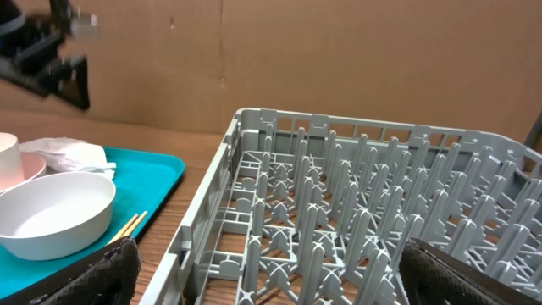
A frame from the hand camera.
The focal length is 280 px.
Input: For the longest reach from an image edge to the bowl at 57,207, should the arm enter from the right or left edge? Answer in JSON.
Output: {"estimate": "right"}
Input: If the pale pink plate at 32,161 were pushed a little toward the right edge of the frame, would it get farther from the centre? Answer in JSON.
Output: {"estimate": "no"}
